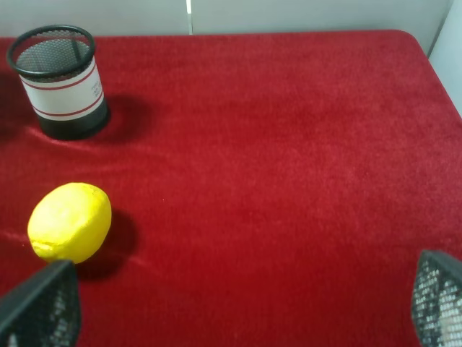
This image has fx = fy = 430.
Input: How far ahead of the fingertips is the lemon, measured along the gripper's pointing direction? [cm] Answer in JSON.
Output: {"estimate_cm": 22.8}
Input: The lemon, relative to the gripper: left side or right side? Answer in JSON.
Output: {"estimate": "left"}
